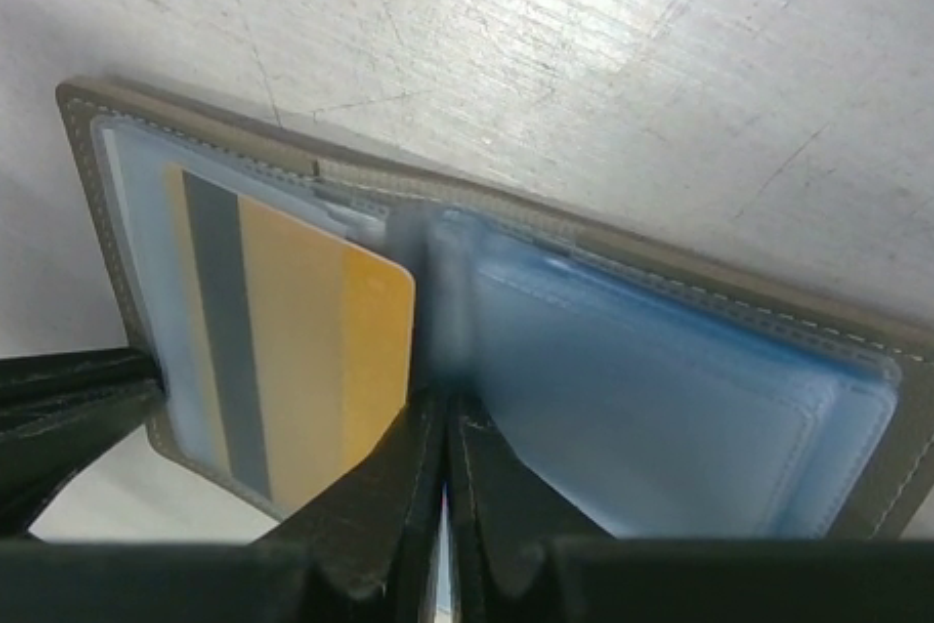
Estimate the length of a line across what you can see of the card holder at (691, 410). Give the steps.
Real size: about 15.6 cm
Edge pixels: (112, 275), (918, 503)
Size in the image = sqrt((918 - 112)^2 + (503 - 275)^2) = 838 px
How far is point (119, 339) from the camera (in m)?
0.194
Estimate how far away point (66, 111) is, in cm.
15.6
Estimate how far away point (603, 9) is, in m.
0.104
